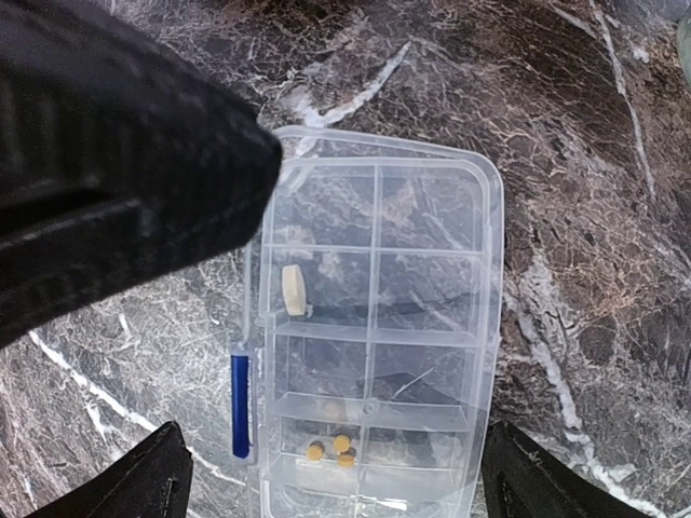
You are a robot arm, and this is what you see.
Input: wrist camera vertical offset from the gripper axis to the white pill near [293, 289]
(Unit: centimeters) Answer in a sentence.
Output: For the arm to point straight at the white pill near [293, 289], its up/down shift in the gripper's own frame is 2.5 centimetres up.
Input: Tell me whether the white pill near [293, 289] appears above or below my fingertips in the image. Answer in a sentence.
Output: The white pill near [293, 289] appears above the fingertips in the image.
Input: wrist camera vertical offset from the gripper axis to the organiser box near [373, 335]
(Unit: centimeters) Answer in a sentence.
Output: For the arm to point straight at the organiser box near [373, 335], its up/down shift in the gripper's own frame is 1.5 centimetres up.
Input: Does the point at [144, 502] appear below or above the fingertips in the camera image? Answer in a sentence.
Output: The point at [144, 502] appears below the fingertips in the camera image.
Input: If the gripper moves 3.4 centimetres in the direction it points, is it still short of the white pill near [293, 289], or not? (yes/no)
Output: yes
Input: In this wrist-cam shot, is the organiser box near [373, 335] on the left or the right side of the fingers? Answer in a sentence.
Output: To grasp the organiser box near [373, 335], the jaws have to slide right.
